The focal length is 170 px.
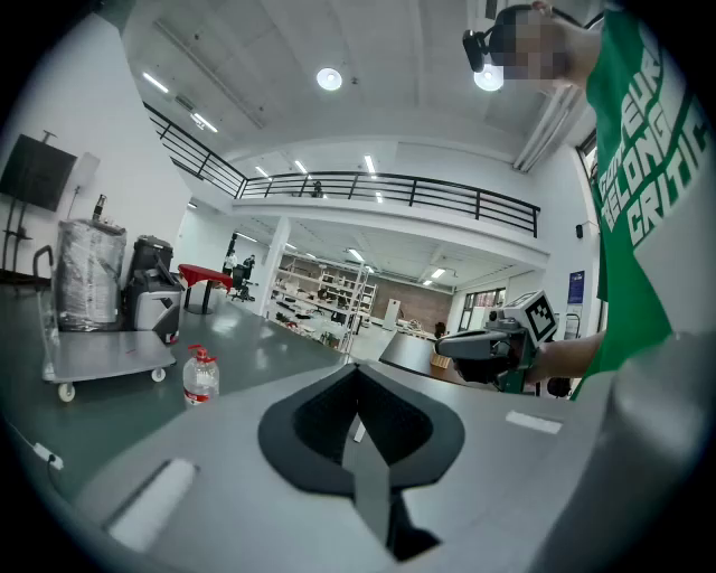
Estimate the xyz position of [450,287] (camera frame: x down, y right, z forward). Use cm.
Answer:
(18.3, 412.9, 699.5)

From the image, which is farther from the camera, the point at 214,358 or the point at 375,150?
the point at 375,150

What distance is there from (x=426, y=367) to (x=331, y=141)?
5.237 m

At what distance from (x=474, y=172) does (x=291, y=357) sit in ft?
16.658

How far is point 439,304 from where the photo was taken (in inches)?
281.43

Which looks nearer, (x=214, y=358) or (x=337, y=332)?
(x=214, y=358)

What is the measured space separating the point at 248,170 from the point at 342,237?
258.23 inches

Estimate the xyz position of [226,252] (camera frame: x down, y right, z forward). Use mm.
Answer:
(-1132, -4841, 5284)

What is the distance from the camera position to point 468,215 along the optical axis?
8.826 feet

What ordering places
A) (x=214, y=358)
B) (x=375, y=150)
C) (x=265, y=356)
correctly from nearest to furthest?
1. (x=214, y=358)
2. (x=265, y=356)
3. (x=375, y=150)

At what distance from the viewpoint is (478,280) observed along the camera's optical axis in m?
5.021

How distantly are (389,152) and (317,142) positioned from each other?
7.243ft

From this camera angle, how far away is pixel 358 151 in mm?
4734

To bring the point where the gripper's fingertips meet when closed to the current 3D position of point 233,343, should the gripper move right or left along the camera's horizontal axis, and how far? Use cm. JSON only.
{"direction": "left", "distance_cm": 170.9}

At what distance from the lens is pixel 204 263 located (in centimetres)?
450.2

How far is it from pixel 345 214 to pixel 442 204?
6.115ft

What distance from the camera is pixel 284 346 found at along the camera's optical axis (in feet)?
8.031

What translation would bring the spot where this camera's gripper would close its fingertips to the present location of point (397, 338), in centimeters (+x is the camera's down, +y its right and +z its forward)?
(56.5, 43.5, 168.8)

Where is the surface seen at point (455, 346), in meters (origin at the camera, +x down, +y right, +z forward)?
(0.093, 0.143, 0.219)

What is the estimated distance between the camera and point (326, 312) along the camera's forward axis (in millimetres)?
6391

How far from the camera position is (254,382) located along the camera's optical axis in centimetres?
138.0

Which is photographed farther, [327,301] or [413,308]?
[413,308]

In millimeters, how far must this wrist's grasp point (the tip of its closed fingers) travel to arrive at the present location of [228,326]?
3189

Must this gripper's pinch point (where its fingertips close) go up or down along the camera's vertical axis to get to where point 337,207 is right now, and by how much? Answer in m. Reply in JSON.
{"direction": "up", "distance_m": 1.492}

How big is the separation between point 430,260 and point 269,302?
4.368 metres

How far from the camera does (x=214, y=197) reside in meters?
3.468

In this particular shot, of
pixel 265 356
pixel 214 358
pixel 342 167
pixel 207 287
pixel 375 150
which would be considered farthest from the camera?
pixel 342 167
